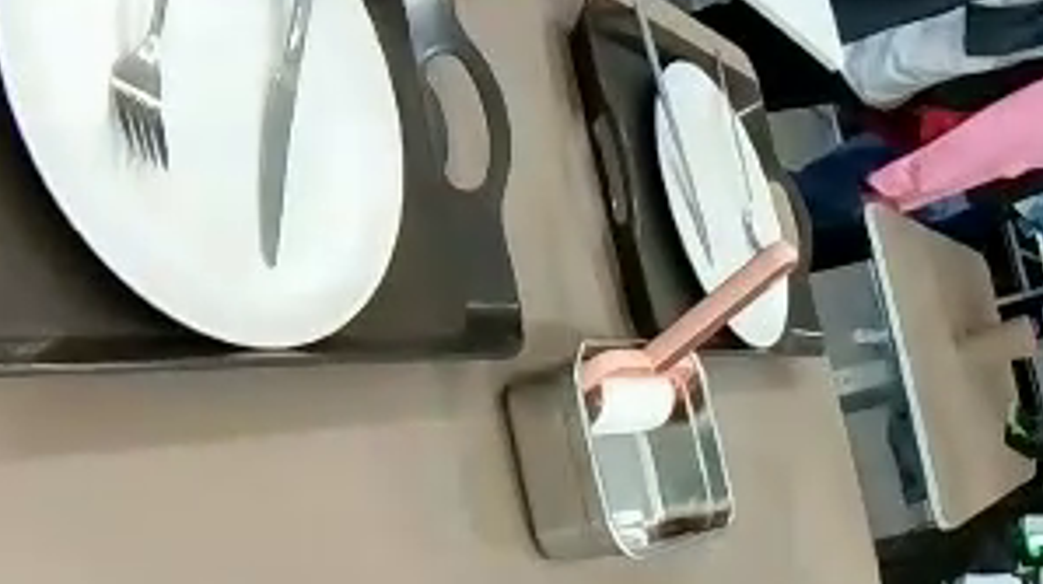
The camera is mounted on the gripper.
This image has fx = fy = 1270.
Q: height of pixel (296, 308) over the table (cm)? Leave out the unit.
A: 2
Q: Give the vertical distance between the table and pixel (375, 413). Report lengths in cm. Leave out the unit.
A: 0
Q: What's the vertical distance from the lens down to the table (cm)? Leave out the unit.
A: 37
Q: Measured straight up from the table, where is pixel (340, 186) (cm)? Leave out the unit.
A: 2
